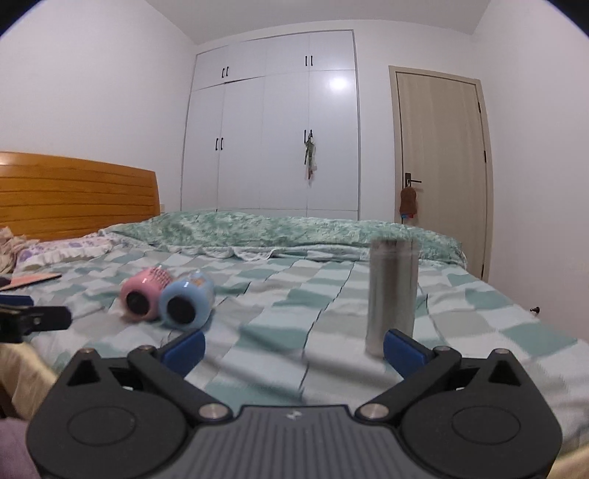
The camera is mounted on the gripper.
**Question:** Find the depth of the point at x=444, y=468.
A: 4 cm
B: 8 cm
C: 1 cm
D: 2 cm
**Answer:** A

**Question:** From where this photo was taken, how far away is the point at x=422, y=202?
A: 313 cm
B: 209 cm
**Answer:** B

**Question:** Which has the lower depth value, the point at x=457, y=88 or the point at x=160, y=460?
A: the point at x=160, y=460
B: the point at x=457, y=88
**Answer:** A

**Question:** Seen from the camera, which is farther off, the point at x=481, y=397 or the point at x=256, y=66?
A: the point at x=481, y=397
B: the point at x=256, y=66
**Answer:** B

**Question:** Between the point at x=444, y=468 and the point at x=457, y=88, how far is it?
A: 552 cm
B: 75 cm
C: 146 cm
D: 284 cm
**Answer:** D

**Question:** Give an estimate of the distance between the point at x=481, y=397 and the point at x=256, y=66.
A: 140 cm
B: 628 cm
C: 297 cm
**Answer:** C

